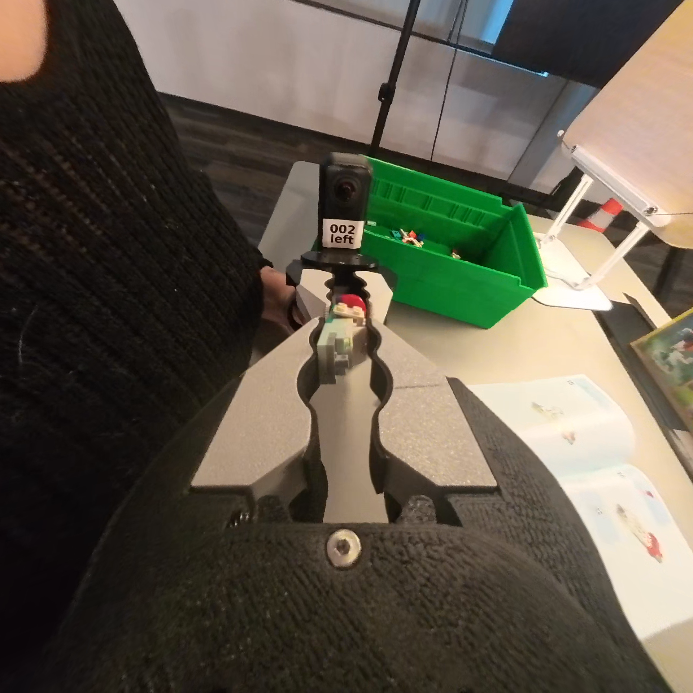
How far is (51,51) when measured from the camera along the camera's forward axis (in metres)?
0.112

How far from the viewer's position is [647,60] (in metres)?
0.434

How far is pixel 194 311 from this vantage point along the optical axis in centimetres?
17.1

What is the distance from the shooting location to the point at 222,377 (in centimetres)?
19.2

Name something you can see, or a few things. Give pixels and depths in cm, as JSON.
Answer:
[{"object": "green bin", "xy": [449, 277], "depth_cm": 37.0}, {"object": "lego box", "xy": [667, 356], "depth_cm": 42.3}, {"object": "grey table", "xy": [525, 344], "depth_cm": 43.1}, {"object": "white stand", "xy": [570, 289], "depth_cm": 53.4}]

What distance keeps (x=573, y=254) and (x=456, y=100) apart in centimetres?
236.8

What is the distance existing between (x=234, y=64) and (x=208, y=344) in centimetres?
299.0

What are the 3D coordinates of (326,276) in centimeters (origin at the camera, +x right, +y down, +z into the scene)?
(-1.6, -5.6, 23.1)

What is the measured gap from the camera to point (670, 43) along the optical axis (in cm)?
41.3

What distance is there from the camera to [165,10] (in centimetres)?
198.1

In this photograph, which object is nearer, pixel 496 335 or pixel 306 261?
pixel 306 261

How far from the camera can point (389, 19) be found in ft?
6.425

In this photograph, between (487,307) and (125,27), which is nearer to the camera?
(125,27)

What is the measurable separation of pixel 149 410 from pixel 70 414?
3.1cm

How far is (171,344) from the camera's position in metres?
0.152

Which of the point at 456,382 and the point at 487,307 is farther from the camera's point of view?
the point at 487,307

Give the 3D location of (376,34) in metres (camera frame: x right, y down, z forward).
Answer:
(0.204, -2.143, 1.995)

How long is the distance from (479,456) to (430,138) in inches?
119.99
